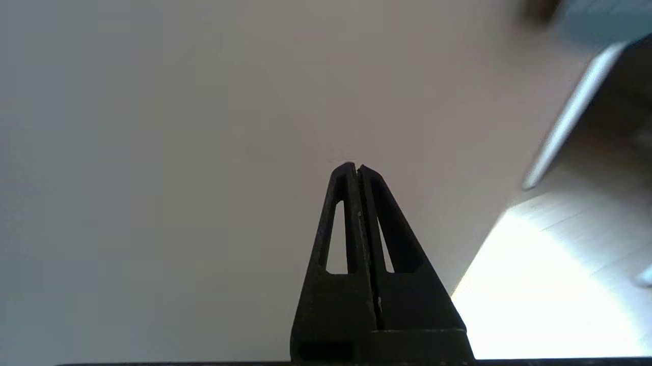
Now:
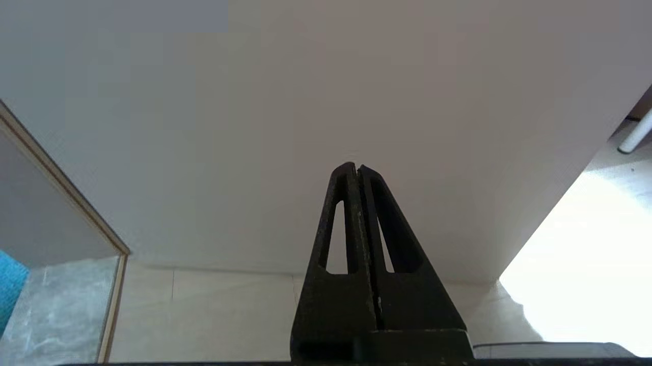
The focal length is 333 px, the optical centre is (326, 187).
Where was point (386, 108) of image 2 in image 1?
[270, 271]
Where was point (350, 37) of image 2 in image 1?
[216, 235]
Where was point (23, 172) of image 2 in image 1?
out of view
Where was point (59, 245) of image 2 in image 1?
out of view
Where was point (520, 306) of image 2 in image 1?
out of view
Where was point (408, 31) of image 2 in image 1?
[269, 225]
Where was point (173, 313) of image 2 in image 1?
out of view
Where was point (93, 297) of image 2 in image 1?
out of view
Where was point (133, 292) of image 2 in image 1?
out of view
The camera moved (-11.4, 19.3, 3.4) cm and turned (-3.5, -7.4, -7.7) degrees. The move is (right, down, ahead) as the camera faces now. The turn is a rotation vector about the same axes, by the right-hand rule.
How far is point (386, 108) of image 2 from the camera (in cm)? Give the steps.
Same point in image 1: (270, 271)
Lens distortion: small
With the camera's turn undone = (270, 271) rotated by (3.5, 7.4, 7.7) degrees = (305, 243)
Shift in y = 243 - 108 = 135 px
Pixels from centre = 243 - 187 = 56 px
Depth = (focal length · move down - pixels from centre · move ahead) / shift = (333 · 19.3 - 56 · 3.4) / 135 = (6426.9 - 190.4) / 135 = 6236.5 / 135 = 46.2 cm
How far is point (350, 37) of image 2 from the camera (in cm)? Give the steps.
Same point in image 1: (216, 235)
Lens distortion: small
With the camera's turn undone = (216, 235) rotated by (3.5, 7.4, 7.7) degrees = (259, 201)
Shift in y = 201 - 37 = 164 px
Pixels from centre = 201 - 187 = 14 px
Depth = (focal length · move down - pixels from centre · move ahead) / shift = (333 · 19.3 - 14 · 3.4) / 164 = (6426.9 - 47.6) / 164 = 6379.3 / 164 = 38.9 cm
